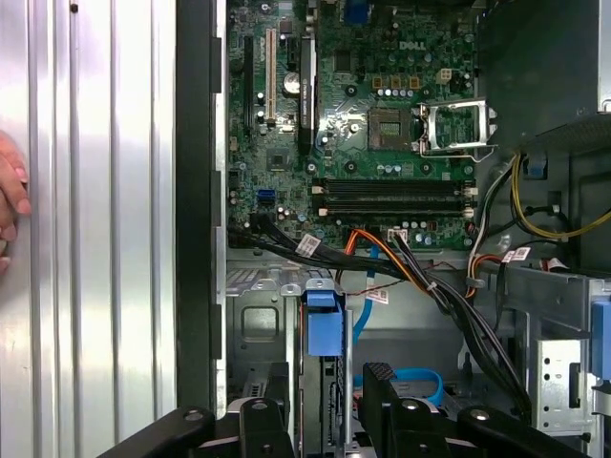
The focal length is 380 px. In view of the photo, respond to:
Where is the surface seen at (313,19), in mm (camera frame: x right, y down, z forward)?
(8, -177, 310)

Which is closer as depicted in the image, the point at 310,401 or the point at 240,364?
the point at 310,401

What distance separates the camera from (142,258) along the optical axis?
38.4cm

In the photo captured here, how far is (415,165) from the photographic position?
1.238 ft

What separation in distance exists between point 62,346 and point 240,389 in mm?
187

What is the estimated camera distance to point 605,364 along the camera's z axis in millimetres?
228

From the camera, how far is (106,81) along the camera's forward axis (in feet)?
1.25

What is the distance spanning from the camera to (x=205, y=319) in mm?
212

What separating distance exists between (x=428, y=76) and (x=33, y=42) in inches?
15.71

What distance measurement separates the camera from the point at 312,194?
1.211 ft

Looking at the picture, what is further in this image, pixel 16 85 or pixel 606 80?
pixel 16 85

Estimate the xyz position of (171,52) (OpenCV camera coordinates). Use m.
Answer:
(-0.136, -0.187, 0.384)

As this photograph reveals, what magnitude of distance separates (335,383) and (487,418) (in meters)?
0.14

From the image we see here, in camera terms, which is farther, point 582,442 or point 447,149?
point 447,149

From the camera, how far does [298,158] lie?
37.2cm

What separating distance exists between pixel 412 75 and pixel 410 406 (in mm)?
346

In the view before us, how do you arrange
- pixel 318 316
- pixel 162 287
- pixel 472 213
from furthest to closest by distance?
pixel 162 287, pixel 472 213, pixel 318 316

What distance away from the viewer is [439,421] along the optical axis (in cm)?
10.7

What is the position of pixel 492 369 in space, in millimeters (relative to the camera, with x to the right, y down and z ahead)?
(137, 98, 272)

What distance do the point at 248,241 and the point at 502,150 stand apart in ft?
0.83

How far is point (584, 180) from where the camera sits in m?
0.38

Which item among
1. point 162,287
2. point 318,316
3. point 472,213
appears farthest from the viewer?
point 162,287

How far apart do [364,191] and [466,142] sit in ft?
0.38
